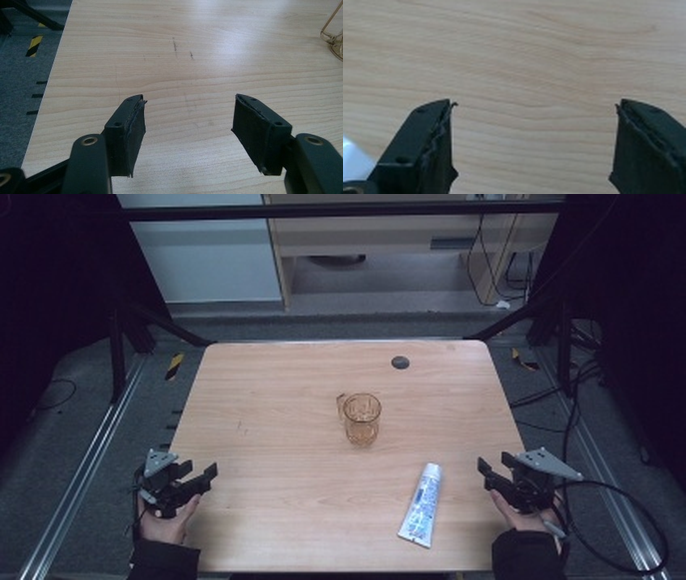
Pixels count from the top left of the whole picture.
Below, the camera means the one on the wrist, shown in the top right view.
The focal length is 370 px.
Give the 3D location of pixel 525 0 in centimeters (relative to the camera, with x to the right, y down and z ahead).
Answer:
(0.9, -8.0, 31.2)

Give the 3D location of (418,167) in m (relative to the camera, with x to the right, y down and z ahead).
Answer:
(-0.019, 0.014, 0.073)

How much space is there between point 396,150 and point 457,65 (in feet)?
0.617

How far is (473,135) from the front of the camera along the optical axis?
21.8 centimetres

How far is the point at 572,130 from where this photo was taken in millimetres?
219

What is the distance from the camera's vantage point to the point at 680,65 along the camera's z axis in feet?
0.834

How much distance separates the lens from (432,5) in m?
0.312

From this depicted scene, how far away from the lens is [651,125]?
87 millimetres

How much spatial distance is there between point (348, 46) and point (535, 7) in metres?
0.150

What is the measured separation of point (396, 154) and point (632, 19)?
0.255m

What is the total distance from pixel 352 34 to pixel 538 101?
16.3cm

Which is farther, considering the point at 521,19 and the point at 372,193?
the point at 521,19

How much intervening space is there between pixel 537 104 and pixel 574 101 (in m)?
0.024

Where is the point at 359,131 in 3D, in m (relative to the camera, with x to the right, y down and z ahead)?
(-0.095, 0.021, 0.222)

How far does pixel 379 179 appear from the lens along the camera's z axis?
0.233ft

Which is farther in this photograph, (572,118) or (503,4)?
(503,4)

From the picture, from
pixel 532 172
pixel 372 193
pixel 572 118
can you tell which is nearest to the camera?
pixel 372 193

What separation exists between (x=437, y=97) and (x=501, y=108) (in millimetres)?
44

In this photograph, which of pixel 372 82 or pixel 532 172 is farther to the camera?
pixel 372 82

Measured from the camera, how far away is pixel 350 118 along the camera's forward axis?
0.755 ft

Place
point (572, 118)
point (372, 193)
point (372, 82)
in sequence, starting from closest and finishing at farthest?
point (372, 193) → point (572, 118) → point (372, 82)

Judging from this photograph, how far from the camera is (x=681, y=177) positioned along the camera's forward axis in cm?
7.2

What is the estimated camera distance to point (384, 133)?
0.221m
